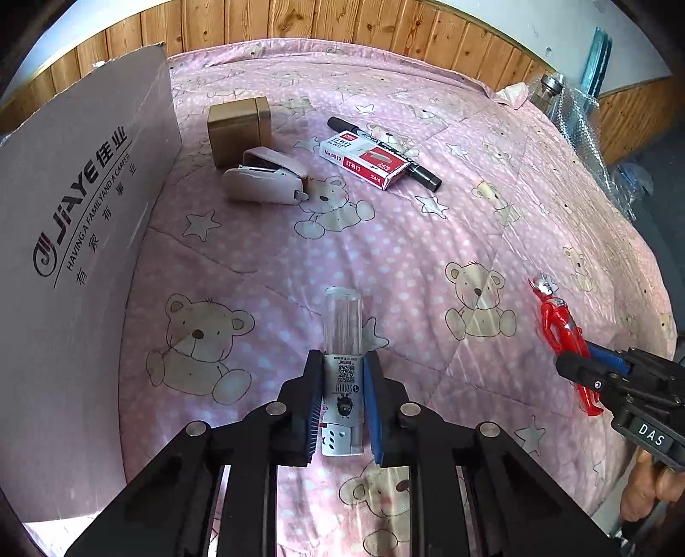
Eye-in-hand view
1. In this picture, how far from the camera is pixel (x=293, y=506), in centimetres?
It's roughly 9.0 centimetres from the lens.
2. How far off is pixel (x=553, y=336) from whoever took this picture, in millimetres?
It's roughly 147 millimetres from the lens.
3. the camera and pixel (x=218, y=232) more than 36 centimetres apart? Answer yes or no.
no
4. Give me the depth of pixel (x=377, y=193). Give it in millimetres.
I'd say 198 millimetres.
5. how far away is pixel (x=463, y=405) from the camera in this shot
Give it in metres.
I'd say 0.125 metres.
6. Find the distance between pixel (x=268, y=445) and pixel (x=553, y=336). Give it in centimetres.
approx 19.8 centimetres
